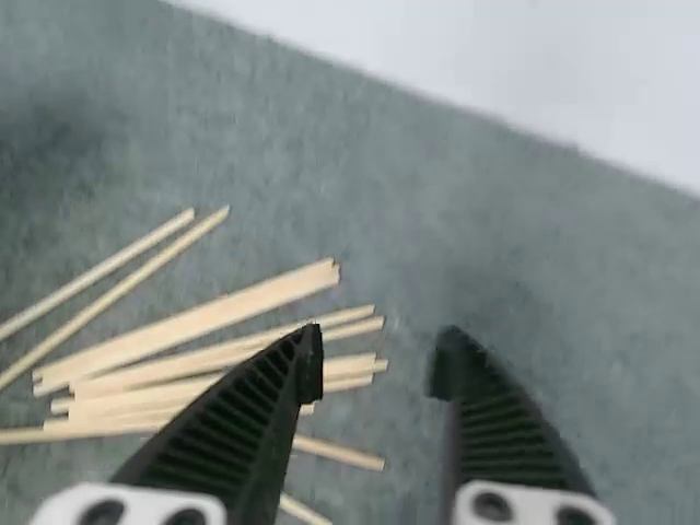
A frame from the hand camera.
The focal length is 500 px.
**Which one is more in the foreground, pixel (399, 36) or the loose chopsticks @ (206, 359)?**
the loose chopsticks @ (206, 359)

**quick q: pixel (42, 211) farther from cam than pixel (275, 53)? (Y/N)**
N

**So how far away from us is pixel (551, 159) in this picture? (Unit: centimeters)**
40.3 centimeters

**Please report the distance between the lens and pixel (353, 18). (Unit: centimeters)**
38.8 centimeters

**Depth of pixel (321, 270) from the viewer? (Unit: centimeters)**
34.3 centimeters

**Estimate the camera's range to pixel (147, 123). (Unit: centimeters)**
35.6 centimeters

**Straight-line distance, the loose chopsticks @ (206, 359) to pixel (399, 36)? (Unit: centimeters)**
28.5 centimeters

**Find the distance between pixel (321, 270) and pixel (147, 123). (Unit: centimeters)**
16.3 centimeters

